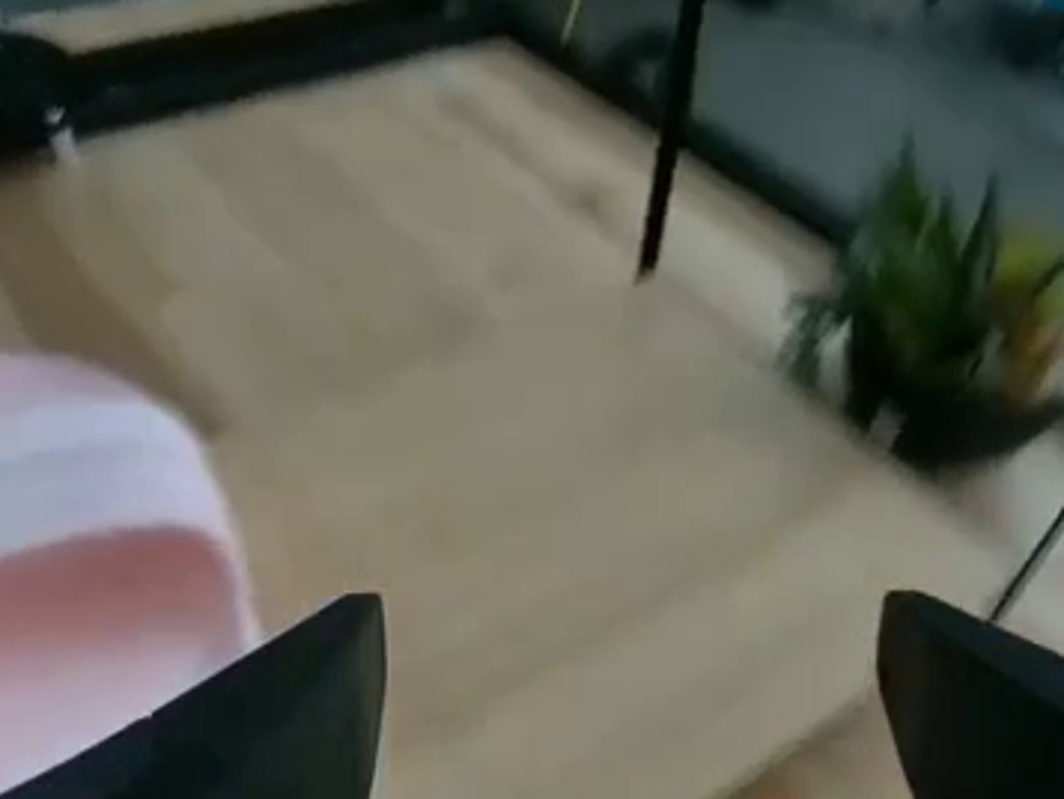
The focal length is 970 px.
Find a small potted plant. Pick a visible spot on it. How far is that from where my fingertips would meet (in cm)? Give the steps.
Where the fingertips would meet: pixel (646, 632), depth ≈ 10.9 cm
Small potted plant: pixel (955, 311), depth ≈ 35.4 cm
Forward = object depth - fingertip depth = 35.4 - 10.9 = 24.5 cm
Right of the fingertips ≈ 13.7 cm
Down from the fingertips ≈ -7.6 cm
Distance = √(forward² + right² + down²) = √(24.5² + 13.7² + (-7.6)²) = 29.1 cm
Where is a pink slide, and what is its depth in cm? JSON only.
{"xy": [28, 600], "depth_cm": 23.2}
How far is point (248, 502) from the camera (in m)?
0.324
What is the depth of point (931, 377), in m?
0.368
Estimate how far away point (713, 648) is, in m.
0.299
